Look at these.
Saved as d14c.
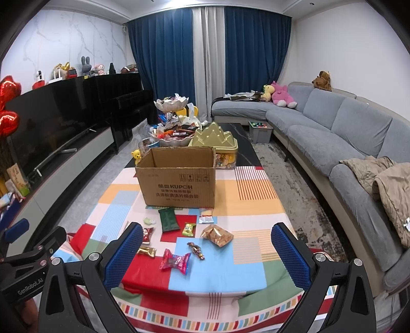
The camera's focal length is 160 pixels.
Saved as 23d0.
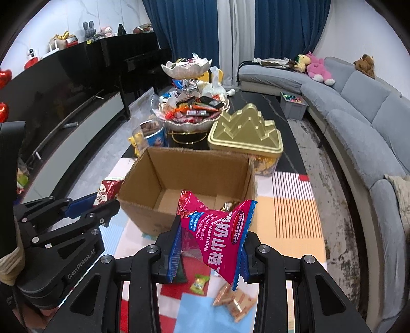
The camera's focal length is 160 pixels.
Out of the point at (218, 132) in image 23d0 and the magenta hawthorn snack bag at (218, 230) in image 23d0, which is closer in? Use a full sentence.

Weighing the point at (218, 132) in image 23d0 against the magenta hawthorn snack bag at (218, 230) in image 23d0 for camera distance, the nearer is the magenta hawthorn snack bag at (218, 230) in image 23d0.

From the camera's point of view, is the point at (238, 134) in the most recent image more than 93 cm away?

no

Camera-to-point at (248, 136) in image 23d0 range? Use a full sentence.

The photo places the point at (248, 136) in image 23d0 at a depth of 39.2 cm.

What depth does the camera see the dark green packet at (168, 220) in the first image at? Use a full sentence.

The distance between the lens and the dark green packet at (168, 220) in the first image is 46.2 cm.

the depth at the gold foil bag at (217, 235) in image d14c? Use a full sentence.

The camera sees the gold foil bag at (217, 235) in image d14c at a depth of 37.9 cm.

